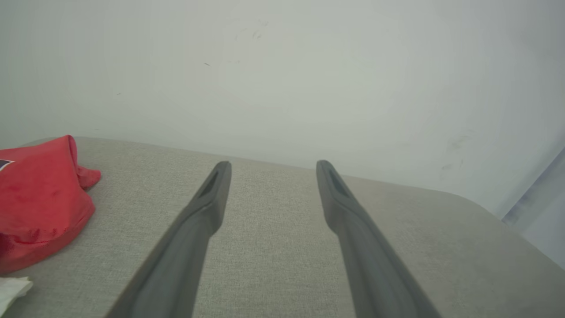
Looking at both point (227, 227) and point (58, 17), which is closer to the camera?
point (227, 227)

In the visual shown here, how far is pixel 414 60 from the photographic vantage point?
1.969 feet

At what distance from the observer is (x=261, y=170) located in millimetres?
458

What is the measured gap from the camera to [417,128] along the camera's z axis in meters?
0.696

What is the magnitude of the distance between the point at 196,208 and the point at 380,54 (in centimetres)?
65.1

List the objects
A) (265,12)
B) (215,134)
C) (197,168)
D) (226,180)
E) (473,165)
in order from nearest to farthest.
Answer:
(226,180) < (197,168) < (265,12) < (215,134) < (473,165)

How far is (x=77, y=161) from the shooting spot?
34.4cm

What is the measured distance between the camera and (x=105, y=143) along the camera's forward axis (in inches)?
16.62

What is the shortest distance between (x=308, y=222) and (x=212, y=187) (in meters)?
0.274

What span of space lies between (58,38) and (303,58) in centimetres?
58.0

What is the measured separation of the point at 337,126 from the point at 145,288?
0.648 meters

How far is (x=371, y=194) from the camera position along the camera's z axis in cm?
46.5

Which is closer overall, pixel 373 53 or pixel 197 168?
pixel 197 168

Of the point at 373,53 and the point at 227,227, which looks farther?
the point at 373,53

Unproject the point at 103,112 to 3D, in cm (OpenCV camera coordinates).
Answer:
(-46.7, -10.3, 55.7)

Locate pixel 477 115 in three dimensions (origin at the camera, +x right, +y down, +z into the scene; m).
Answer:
(0.657, -0.120, 0.706)

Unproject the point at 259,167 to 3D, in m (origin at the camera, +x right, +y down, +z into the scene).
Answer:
(-0.047, 0.033, 0.469)

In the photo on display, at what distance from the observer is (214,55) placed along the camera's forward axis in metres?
0.532

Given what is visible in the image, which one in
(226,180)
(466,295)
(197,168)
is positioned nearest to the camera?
(226,180)

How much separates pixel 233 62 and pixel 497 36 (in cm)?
75.7

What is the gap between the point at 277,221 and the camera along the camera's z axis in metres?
0.323

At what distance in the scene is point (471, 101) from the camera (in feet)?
2.230

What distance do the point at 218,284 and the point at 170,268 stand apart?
198mm
